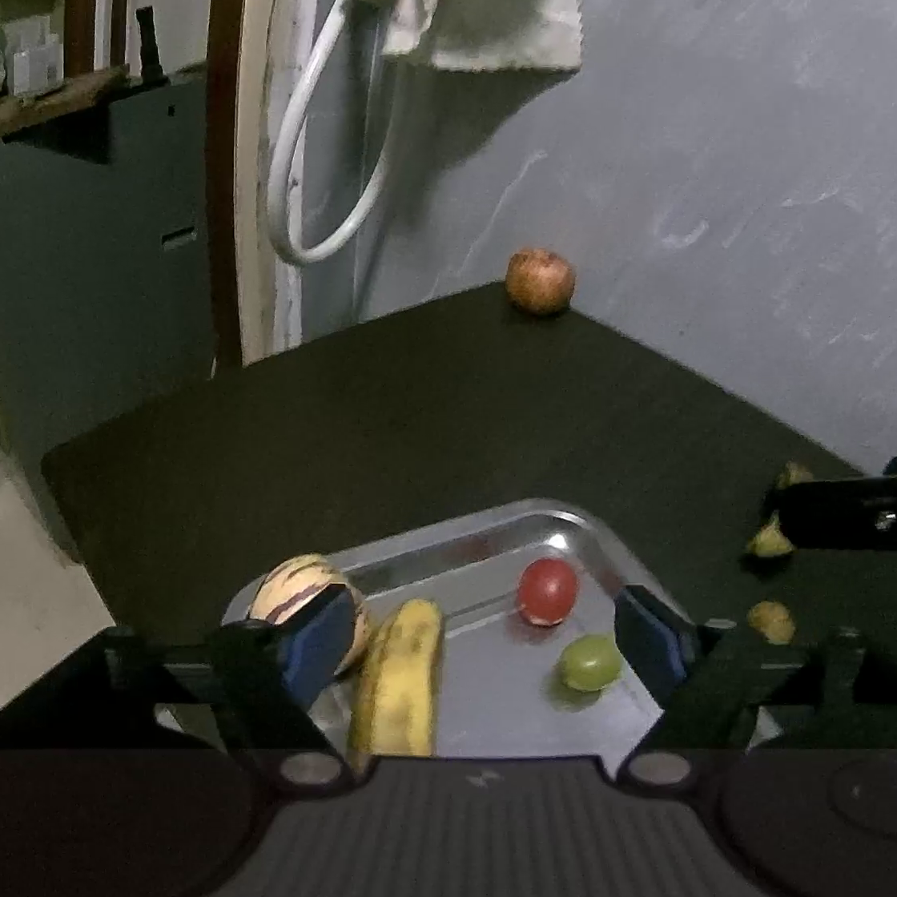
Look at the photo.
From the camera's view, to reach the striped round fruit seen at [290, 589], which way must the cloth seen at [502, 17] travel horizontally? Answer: Left
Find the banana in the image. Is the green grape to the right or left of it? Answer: Right
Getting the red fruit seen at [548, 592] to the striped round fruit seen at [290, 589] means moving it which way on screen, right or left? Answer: Left
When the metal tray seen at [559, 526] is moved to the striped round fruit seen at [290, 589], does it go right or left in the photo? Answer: Left
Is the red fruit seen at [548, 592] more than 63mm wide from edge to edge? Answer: No
